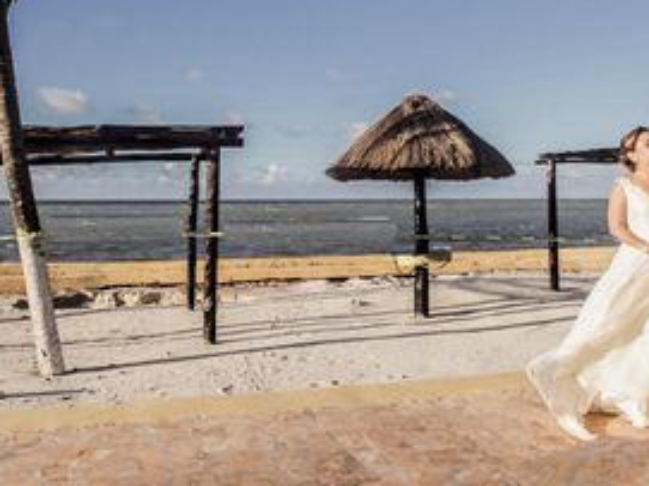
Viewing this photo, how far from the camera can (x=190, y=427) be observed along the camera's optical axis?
575 cm

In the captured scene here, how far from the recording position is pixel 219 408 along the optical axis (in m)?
6.10

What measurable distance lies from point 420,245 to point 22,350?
18.0 ft

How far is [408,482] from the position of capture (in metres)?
4.64

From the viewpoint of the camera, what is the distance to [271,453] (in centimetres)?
518

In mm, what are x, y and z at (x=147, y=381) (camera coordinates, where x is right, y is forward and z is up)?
(-1730, 7357, -1323)

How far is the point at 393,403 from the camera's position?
633 centimetres

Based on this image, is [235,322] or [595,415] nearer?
[595,415]

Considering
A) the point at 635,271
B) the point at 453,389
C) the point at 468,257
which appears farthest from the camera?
the point at 468,257

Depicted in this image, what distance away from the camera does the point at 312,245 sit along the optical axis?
45240mm

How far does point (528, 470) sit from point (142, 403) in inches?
122

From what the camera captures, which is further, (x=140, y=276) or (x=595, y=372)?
(x=140, y=276)

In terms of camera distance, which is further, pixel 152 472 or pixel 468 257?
pixel 468 257

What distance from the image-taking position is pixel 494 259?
1823 centimetres

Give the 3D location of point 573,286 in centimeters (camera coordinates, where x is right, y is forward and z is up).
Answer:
(493, 1469, -80)

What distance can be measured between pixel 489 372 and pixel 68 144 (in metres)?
5.90

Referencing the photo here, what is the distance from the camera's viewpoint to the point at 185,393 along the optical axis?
6.89 meters

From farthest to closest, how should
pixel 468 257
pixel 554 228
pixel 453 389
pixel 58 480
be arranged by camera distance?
pixel 468 257 → pixel 554 228 → pixel 453 389 → pixel 58 480

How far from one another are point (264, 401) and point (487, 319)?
213 inches

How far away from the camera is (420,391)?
6531 millimetres

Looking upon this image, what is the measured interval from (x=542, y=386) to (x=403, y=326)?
496 centimetres

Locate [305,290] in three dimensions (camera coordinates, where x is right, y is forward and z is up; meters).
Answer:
(-0.38, 14.60, -0.89)

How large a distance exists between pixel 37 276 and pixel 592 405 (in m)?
5.36
